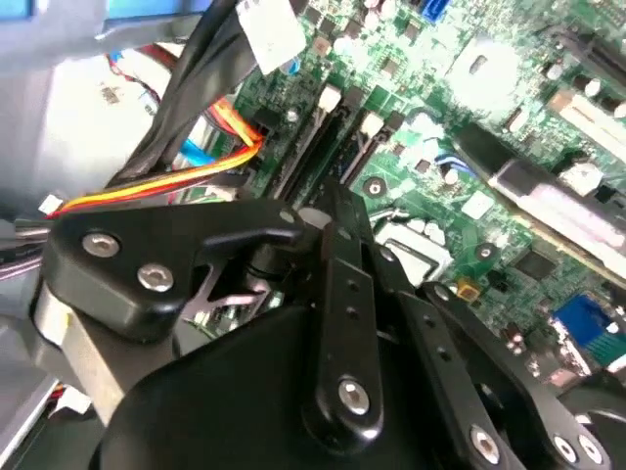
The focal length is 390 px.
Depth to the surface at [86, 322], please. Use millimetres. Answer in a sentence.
From where the picture was taken, the surface at [86, 322] is about 71 mm away.
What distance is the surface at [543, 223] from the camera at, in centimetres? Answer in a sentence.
The camera is separated from the surface at [543, 223] by 12.6 cm.
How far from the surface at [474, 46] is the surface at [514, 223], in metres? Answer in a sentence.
As the crow flies, the surface at [514, 223] to the surface at [474, 46] is 0.095 m.
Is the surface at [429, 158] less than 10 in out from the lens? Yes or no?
Yes.
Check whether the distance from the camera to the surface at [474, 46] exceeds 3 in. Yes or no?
Yes.
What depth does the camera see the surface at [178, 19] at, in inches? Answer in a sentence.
The z-distance from the camera to the surface at [178, 19] is 4.3 in.
